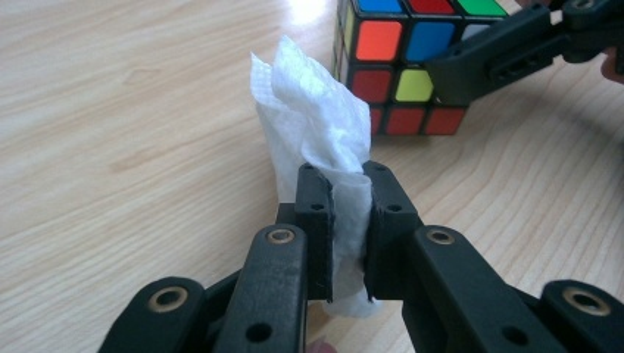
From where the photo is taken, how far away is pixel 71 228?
0.413 ft

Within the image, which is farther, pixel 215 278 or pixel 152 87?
pixel 152 87

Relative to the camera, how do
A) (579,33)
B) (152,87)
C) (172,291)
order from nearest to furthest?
(172,291)
(579,33)
(152,87)

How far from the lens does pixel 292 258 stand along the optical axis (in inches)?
2.48

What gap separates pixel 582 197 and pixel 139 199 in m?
0.216

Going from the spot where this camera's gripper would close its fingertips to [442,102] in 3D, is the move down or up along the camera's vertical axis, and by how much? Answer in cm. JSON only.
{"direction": "up", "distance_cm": 3.9}

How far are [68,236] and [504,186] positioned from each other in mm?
199

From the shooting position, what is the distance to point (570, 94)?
22.1 centimetres

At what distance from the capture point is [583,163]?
17.9 centimetres

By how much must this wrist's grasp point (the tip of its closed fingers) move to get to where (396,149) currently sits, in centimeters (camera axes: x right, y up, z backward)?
(3.5, 2.2, -5.7)

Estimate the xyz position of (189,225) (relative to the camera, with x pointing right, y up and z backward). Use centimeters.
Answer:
(-5.1, -2.0, -13.2)

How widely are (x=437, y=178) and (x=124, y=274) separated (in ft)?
0.474

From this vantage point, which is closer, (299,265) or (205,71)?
(299,265)

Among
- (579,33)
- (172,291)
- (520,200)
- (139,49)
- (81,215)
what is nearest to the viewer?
(172,291)

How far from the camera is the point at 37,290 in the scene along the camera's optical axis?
0.365ft

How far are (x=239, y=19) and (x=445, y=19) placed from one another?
0.545ft

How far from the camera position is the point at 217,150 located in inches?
6.19

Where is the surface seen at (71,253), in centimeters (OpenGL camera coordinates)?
(-9.1, -2.9, -12.0)

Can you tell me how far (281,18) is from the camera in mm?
241

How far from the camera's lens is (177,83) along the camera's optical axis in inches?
7.26

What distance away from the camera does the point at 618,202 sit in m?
0.165

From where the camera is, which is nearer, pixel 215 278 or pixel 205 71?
pixel 215 278

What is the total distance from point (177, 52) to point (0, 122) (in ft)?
0.318

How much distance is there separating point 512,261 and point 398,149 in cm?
7.4

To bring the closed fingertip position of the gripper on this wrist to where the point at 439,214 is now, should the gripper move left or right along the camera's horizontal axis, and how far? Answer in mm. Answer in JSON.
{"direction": "right", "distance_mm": 50}

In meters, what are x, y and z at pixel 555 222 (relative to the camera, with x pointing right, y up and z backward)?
(0.117, -0.022, -0.152)

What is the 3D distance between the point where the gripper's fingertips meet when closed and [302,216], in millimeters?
41
